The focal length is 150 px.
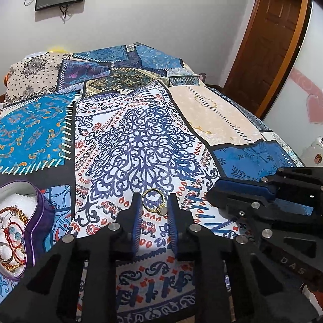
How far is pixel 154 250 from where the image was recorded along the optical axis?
92 mm

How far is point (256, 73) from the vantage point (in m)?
1.33

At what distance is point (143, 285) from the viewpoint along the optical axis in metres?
0.07

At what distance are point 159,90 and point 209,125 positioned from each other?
0.10 meters

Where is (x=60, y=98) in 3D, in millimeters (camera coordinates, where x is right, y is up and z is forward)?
(-240, 151, 281)

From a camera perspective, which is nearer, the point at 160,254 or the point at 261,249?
the point at 261,249

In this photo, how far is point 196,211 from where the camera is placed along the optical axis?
11.8cm

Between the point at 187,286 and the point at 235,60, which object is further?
the point at 235,60

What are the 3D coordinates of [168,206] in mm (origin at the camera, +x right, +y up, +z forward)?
(5, -34, 112)

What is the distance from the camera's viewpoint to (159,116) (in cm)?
18.0

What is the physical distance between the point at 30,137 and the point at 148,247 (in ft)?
0.74

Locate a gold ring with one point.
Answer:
(154, 202)

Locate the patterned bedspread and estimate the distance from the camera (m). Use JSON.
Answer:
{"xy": [145, 139], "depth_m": 0.152}

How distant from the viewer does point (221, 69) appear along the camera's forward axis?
1.77 metres

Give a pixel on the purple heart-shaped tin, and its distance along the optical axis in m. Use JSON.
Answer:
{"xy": [38, 214], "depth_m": 0.096}

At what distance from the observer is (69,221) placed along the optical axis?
122mm

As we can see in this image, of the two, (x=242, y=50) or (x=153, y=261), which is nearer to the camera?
(x=153, y=261)

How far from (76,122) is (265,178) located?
9.96 inches

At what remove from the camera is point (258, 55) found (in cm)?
120.5

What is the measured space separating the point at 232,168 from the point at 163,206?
0.09 m
